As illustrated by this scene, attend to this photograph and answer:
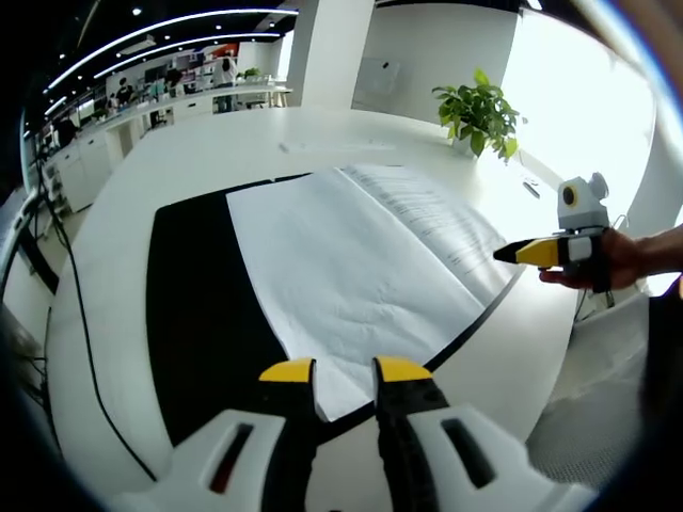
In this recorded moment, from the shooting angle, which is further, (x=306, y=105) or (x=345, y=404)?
(x=306, y=105)

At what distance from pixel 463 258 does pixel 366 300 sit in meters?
0.140

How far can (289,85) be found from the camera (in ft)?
7.417

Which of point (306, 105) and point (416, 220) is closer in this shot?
point (416, 220)

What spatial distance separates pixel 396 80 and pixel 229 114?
2.746m

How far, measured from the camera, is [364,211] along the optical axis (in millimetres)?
279

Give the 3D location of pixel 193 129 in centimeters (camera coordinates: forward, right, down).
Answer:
(51.5, -48.3, -40.6)

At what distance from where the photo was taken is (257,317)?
0.539 ft

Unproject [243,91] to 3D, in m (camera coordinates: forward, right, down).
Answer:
(1.637, -1.007, -1.654)

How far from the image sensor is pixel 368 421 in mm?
122

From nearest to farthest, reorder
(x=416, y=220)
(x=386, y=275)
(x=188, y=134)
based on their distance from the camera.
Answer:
1. (x=386, y=275)
2. (x=416, y=220)
3. (x=188, y=134)

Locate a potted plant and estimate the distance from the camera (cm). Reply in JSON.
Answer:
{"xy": [480, 116], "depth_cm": 58.1}

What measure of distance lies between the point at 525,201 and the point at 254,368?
0.816 m

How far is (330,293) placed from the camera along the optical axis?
0.190 m

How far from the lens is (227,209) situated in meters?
0.252

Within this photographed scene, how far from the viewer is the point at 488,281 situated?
8.82 inches

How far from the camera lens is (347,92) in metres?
2.401

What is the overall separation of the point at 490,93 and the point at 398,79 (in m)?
2.533
